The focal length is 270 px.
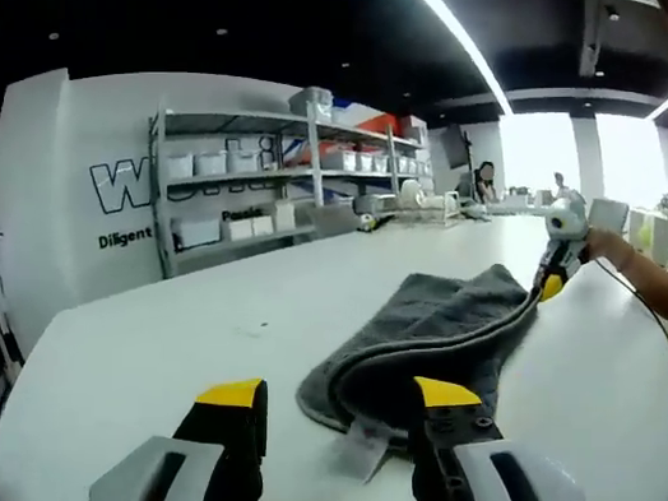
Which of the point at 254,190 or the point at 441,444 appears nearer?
the point at 441,444

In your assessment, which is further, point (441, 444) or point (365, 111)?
point (365, 111)

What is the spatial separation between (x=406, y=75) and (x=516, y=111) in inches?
114.81

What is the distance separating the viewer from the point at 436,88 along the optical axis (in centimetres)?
401.2

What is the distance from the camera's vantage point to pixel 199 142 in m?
2.384

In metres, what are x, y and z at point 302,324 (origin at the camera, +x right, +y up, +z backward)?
(-0.047, -0.111, -0.396)

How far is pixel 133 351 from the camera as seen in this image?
0.317 meters

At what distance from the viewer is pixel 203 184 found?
2442 mm

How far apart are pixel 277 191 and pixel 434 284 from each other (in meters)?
2.908

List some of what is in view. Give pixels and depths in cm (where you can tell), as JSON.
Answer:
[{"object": "white desk", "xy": [139, 353], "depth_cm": 31.1}, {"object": "lettered wall", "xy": [63, 213]}, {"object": "small pale label", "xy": [369, 449], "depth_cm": 15.2}, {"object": "towel", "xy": [432, 341]}]

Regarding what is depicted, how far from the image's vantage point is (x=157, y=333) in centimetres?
38.3

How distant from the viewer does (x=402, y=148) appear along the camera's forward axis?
181.66 inches

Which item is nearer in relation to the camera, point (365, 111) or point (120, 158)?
point (120, 158)

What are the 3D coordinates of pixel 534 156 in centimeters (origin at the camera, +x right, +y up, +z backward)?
(434.3, 211.0, -440.4)

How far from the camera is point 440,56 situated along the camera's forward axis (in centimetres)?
286.2

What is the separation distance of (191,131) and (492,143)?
592.9cm

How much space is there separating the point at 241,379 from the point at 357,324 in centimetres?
18.2

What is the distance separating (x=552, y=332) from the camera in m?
0.251
